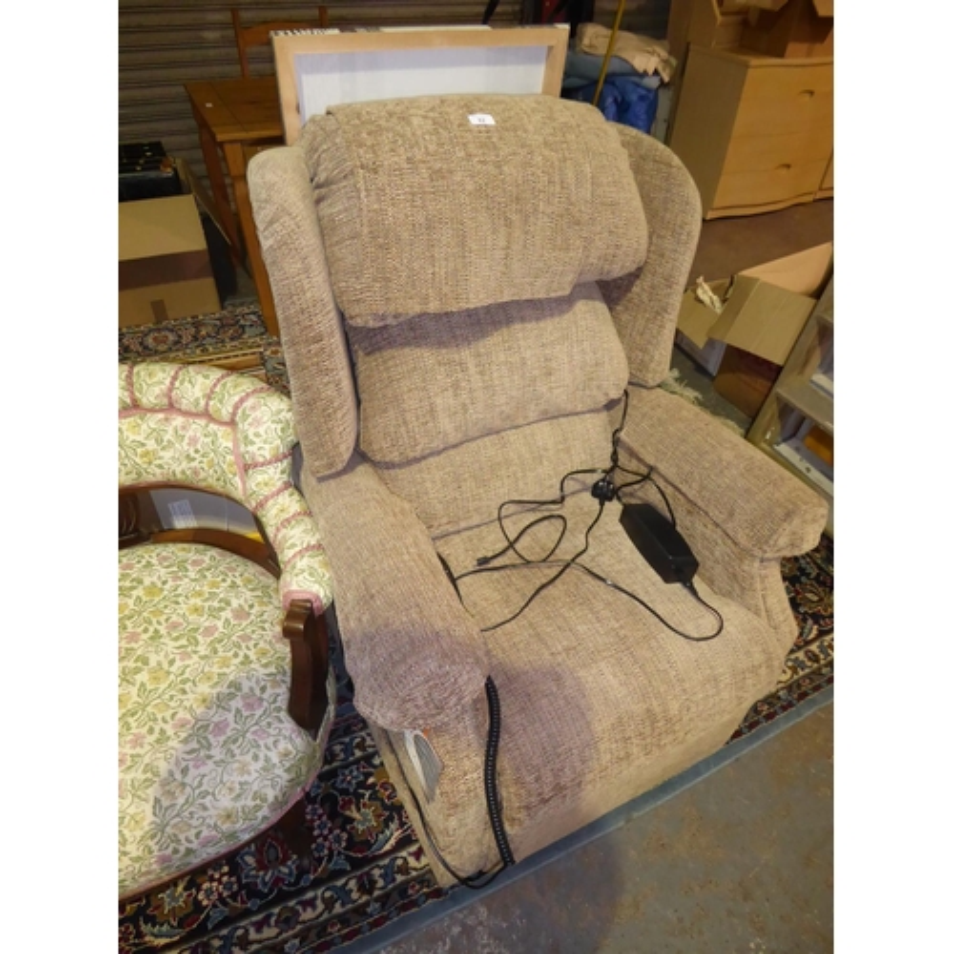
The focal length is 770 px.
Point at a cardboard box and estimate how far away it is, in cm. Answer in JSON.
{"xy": [754, 323], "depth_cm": 212.3}
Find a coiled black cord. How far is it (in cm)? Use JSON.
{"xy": [491, 777], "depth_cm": 111.1}
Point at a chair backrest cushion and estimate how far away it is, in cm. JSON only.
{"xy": [468, 203], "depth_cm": 120.2}
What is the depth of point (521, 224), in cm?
124.5
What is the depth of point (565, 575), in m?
1.379
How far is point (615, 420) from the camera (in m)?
1.588
